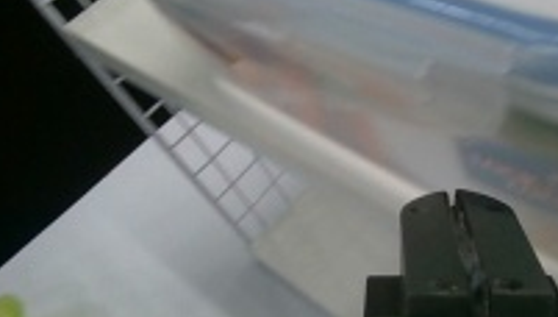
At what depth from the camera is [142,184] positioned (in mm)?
563

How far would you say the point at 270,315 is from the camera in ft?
1.324

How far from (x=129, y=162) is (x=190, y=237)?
140 millimetres

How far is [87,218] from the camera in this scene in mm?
568

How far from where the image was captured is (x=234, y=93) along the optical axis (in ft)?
0.747

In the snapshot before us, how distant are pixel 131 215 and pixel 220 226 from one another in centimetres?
9.6

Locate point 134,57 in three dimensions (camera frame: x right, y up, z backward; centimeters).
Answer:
(-5.8, 4.1, -27.1)

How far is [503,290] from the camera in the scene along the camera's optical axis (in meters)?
0.074

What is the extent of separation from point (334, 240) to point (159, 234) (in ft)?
0.554

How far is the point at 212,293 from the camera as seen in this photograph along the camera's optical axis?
0.441 meters

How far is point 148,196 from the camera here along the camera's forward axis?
0.549m

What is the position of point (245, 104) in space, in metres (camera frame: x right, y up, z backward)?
(-0.010, 0.019, -0.220)

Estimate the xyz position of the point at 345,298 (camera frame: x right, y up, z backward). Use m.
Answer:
(0.041, -0.086, -0.366)

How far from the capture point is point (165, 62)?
0.850 ft

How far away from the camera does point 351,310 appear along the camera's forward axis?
35.8 cm
